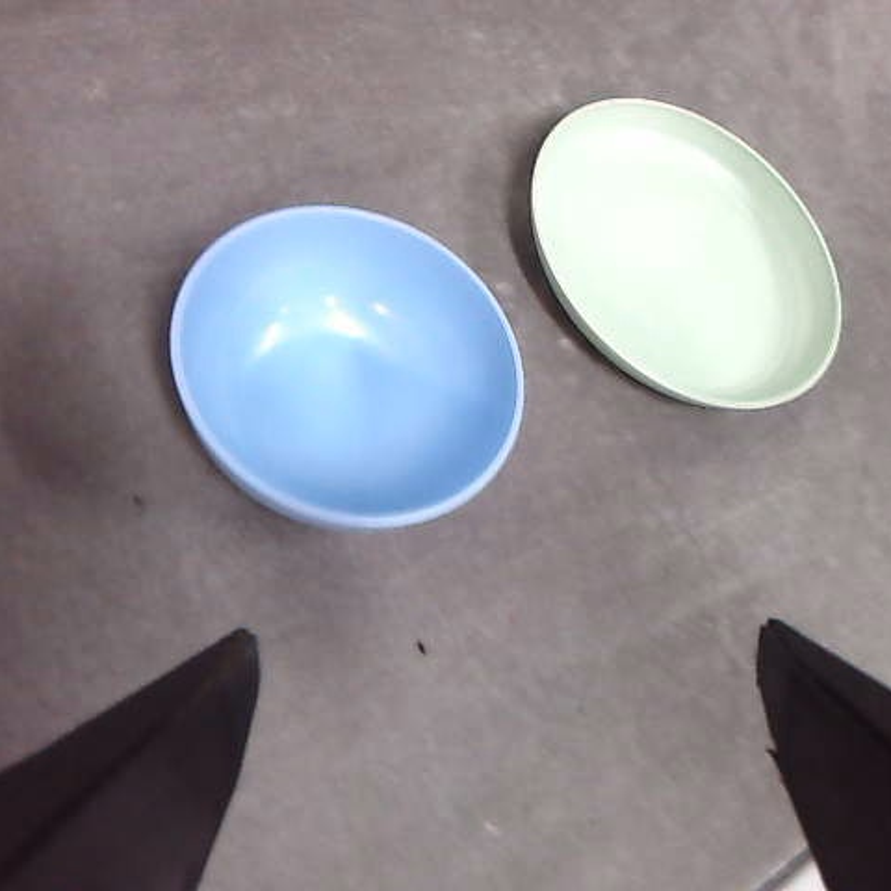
Q1. Determine the axial distance between the fingertips and the shallow sage-green plate located at column 684, row 251. Round it. Spell it out.
A1. forty centimetres

Q2. What's the left-right separation from the fingertips to the shallow sage-green plate located at column 684, row 251? Round it. Spell it out.
A2. right: ten centimetres

